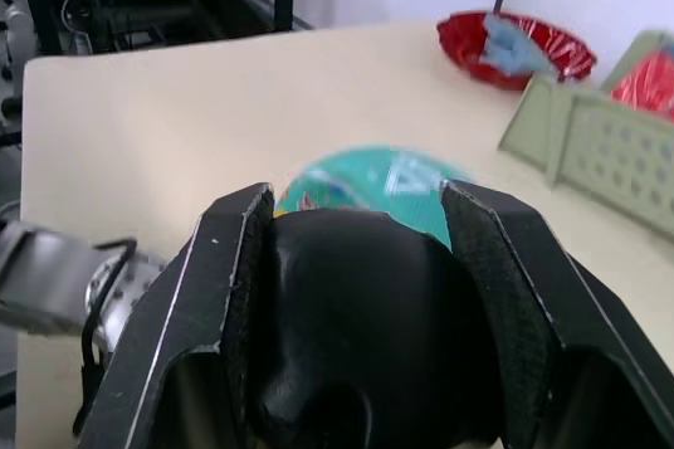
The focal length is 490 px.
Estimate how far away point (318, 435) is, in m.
0.063
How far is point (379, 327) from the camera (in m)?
0.068
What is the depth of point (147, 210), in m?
0.476
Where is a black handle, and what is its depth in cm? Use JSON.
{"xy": [366, 333], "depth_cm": 6.7}
